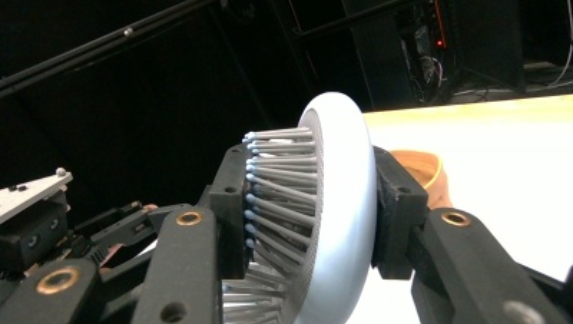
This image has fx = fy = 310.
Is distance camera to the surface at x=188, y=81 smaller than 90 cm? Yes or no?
No
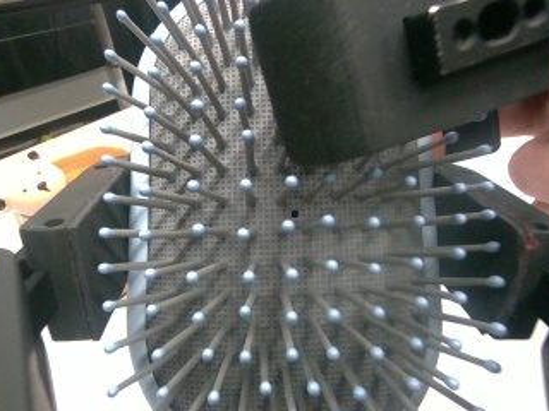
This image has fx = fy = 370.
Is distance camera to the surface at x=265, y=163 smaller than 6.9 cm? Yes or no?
No
